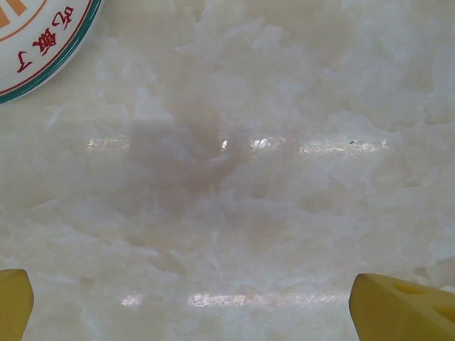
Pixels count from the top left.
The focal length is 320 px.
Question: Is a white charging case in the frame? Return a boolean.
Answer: false

